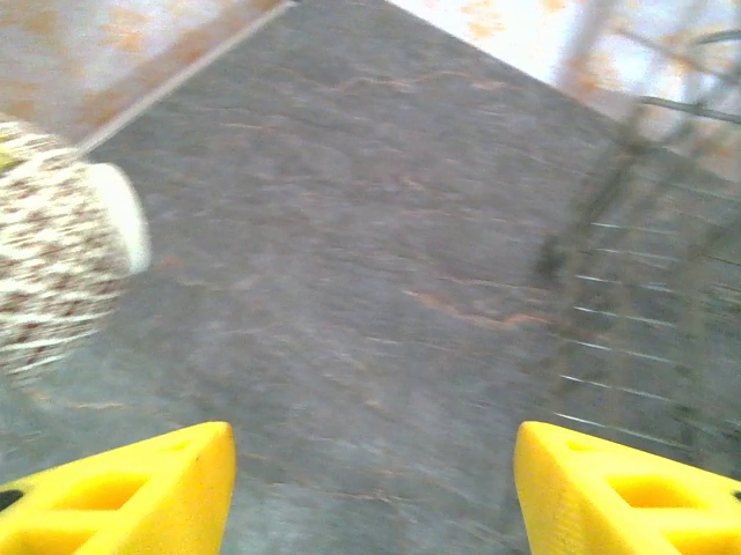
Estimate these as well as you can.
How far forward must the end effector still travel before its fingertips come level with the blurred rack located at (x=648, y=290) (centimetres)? approximately 29.5 cm
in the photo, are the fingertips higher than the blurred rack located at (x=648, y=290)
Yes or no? no
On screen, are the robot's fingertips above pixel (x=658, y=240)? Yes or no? no
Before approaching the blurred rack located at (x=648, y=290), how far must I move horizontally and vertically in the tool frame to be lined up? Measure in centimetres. right 25.1 cm / down 12.2 cm
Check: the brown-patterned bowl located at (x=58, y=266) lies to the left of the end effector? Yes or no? yes
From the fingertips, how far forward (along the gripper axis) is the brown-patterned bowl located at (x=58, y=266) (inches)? approximately 3.0 in
